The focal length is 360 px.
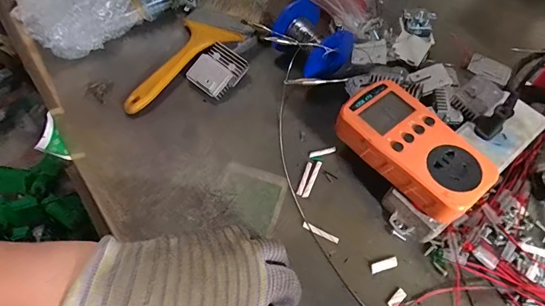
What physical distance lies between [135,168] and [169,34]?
0.190 meters

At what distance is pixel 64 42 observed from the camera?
38.6cm

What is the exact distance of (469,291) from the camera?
299 millimetres

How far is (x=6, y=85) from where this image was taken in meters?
1.378

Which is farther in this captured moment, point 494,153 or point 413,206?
point 494,153

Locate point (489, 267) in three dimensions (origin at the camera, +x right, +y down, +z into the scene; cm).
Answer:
(18.4, 9.7, 30.1)

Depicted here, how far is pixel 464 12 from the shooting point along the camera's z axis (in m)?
0.475

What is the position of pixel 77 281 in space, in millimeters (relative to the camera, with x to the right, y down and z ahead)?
(-112, 74, 204)

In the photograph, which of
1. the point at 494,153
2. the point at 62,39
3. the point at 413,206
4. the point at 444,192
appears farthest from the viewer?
the point at 62,39

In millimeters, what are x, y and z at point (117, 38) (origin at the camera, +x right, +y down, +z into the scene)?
(-183, -136, 421)

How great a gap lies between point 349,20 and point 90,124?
12.05 inches

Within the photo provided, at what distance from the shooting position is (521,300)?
0.295m

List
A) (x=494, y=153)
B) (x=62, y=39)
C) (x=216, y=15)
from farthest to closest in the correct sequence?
(x=216, y=15) > (x=62, y=39) > (x=494, y=153)

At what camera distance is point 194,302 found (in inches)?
8.03

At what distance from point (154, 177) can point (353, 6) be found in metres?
0.297

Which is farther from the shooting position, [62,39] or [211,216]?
[62,39]

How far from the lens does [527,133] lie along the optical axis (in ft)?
1.113

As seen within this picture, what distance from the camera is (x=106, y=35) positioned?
0.406 m

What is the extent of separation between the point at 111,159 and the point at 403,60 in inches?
12.65

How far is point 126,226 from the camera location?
31.2 centimetres

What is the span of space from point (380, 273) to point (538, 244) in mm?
149

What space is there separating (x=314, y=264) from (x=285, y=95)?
181mm

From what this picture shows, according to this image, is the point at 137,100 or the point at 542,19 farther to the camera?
the point at 542,19
